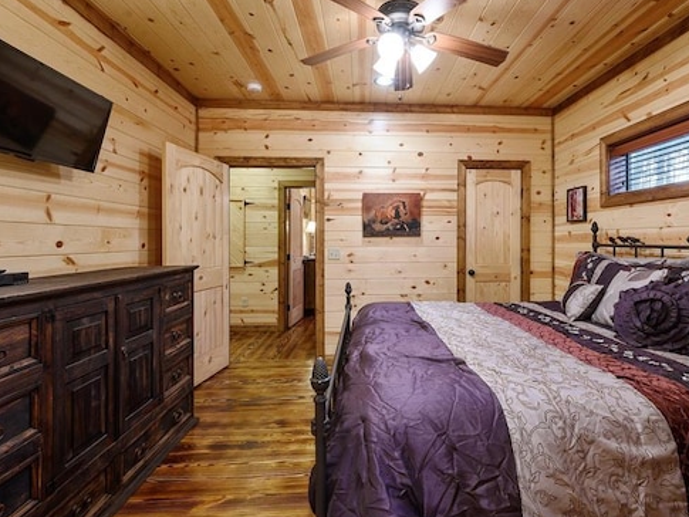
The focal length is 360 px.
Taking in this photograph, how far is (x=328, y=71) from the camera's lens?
3054 mm

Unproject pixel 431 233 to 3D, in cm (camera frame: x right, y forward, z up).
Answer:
(94, 377, 27)

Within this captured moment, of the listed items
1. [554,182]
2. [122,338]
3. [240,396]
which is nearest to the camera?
[122,338]

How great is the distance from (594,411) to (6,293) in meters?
1.93

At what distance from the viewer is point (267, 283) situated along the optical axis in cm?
552

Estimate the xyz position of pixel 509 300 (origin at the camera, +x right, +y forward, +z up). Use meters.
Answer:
(1.80, 3.76, -0.45)

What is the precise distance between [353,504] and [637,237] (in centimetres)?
278

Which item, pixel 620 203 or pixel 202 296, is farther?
pixel 202 296

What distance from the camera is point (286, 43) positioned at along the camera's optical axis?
265cm

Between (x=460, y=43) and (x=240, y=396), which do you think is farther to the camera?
(x=240, y=396)

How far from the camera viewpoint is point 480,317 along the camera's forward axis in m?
2.17

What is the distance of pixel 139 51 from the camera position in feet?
9.34

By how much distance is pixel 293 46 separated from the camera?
2.68m

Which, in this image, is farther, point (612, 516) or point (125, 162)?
point (125, 162)

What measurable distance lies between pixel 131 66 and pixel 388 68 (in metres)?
1.96

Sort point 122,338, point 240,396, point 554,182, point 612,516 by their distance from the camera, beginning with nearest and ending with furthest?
point 612,516
point 122,338
point 240,396
point 554,182

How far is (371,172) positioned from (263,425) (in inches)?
97.9

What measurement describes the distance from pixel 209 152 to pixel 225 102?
0.53 metres

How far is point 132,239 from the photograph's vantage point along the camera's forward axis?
9.56 ft

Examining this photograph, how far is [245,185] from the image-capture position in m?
5.54

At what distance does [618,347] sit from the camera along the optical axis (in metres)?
1.52

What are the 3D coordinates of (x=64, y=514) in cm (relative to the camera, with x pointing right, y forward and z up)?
(-109, 161, -101)

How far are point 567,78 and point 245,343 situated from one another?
4.47 m
